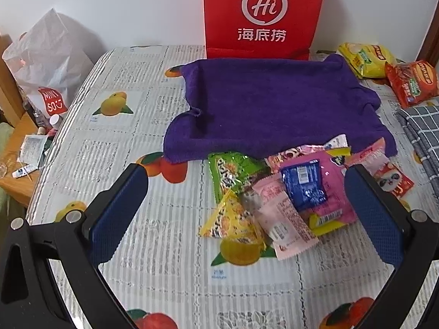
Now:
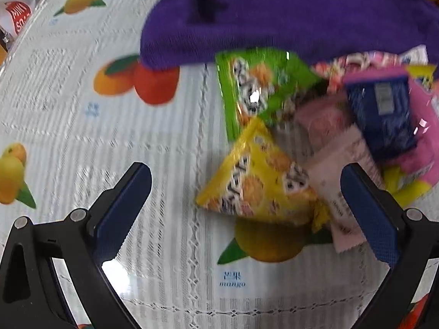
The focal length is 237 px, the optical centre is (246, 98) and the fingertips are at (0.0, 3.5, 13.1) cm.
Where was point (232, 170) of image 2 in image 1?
[217, 215]
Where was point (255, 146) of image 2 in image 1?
[228, 203]
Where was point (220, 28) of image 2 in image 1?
[209, 139]
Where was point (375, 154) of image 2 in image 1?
[298, 207]
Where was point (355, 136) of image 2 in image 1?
[284, 197]
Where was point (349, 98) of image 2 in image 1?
[283, 176]
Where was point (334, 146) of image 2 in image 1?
[272, 202]
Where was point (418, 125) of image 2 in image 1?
[327, 188]
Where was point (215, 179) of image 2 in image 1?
[209, 221]
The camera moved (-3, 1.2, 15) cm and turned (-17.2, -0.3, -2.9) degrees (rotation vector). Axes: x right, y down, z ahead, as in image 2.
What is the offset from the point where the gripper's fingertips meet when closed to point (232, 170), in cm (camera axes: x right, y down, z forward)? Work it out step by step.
Match in image 1: (217, 215)
Lens distortion: too large to triangulate
Depth by eye: about 14.0 cm
Right of the camera: about -0.9 cm
Down from the camera: about 4.4 cm
Offset = (right, down, depth) - fingertips = (-0.9, 4.4, 14.0) - (0.0, 3.5, 13.1) = (-0.9, 0.9, 0.9) cm
Between the fingers? maybe
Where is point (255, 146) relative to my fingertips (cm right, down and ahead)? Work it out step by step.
Match in image 1: (228, 203)
Lens distortion: small
Corrected for the turn = (228, 203) rotated by (17.2, 0.3, 2.9) degrees = (227, 125)
Shift in x = 227 - 255 = -28 px
Pixels from centre = 227 - 246 = -19 px
Depth = (focal length * move right - pixels from centre * move ahead) / shift = (237 * (-3) - (-19) * 15) / (-28) = (-711 - (-285)) / (-28) = -426 / (-28) = 15.2 cm
Right of the camera = (x - centre x) * depth / focal length = (255 - 246) * 15.2 / 237 = 0.6 cm
Down from the camera = (y - centre y) * depth / focal length = (146 - 98) * 15.2 / 237 = 3.1 cm
Offset = (right, down, depth) - fingertips = (0.6, 3.1, 15.2) - (0.0, 3.5, 13.1) = (0.6, -0.4, 2.1) cm
Between the fingers? no
